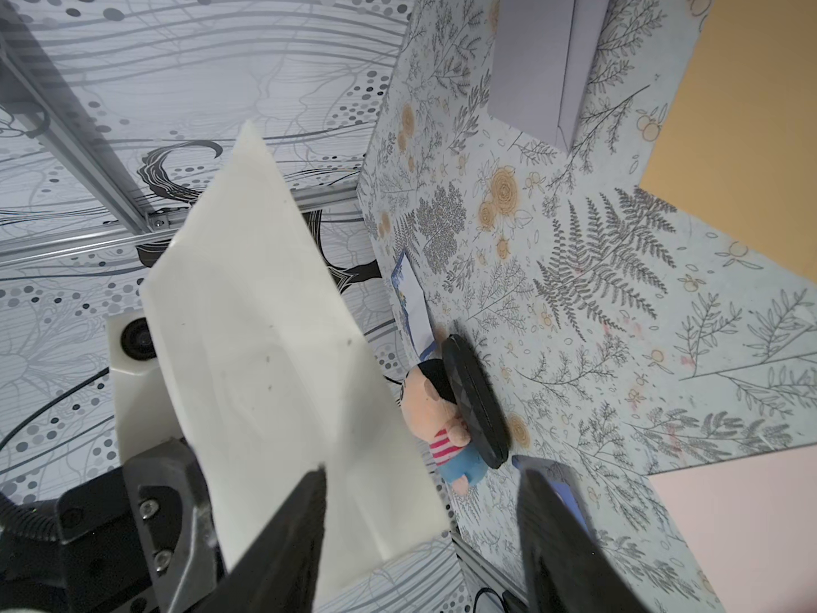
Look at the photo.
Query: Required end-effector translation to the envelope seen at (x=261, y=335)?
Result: Left: 2.1 inches, up: 0.6 inches, forward: 1.6 inches.
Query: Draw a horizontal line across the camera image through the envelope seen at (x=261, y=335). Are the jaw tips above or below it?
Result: Below.
